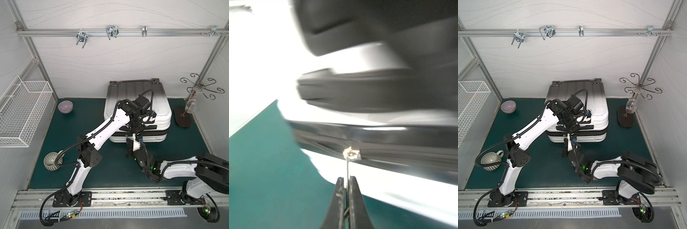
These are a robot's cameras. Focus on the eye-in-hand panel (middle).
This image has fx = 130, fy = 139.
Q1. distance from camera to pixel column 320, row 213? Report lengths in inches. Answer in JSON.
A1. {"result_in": 9.1}

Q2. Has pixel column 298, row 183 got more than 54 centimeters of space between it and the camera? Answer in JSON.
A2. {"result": false}

